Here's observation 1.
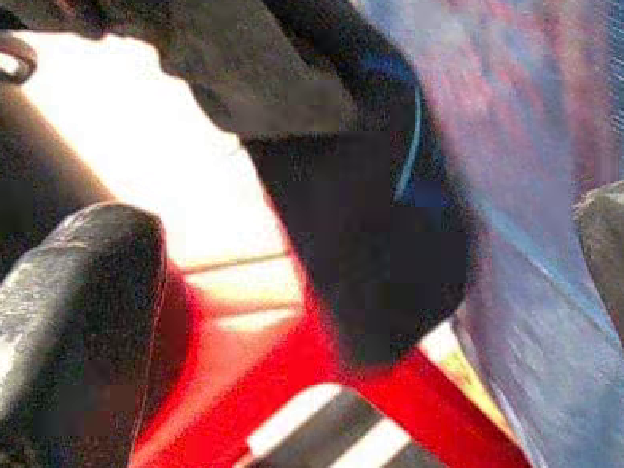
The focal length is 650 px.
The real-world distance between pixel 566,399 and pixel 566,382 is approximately 1.8 centimeters.
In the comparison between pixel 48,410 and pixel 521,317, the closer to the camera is pixel 48,410.
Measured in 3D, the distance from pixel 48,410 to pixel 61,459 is 0.6 centimeters.
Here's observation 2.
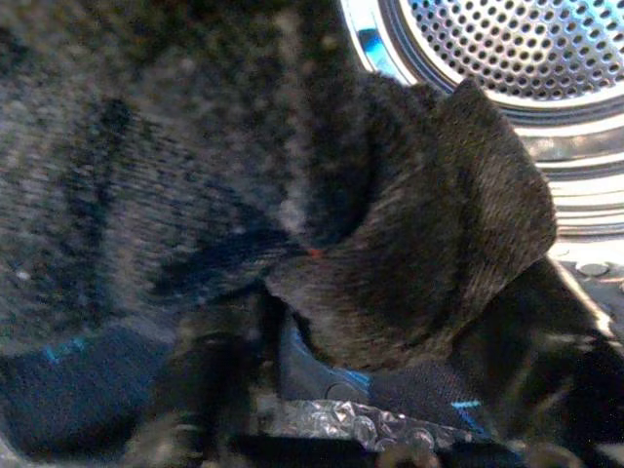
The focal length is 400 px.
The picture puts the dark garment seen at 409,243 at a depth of 5.3 centimeters.
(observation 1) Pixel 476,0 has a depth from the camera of 24.4 centimeters.
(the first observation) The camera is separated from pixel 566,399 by 34.3 centimeters.
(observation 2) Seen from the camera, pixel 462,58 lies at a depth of 47.0 centimeters.
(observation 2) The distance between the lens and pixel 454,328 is 6.1 centimeters.
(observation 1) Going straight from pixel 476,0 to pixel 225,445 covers 33.5 centimeters.
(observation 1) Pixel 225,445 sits 44.8 centimeters from the camera.
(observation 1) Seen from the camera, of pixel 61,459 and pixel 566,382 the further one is pixel 566,382.
